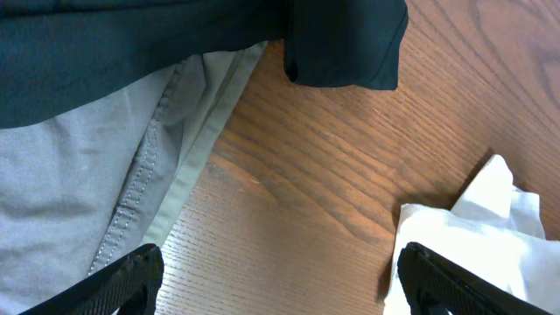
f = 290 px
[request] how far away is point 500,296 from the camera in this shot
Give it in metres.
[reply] About 0.060 metres.
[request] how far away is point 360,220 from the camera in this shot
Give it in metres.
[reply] About 0.253 metres.
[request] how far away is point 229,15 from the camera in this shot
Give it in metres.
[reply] About 0.171 metres.
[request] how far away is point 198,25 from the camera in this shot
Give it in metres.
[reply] About 0.163 metres.
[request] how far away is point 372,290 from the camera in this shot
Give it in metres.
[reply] About 0.264 metres.
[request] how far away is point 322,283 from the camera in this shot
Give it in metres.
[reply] About 0.248 metres.
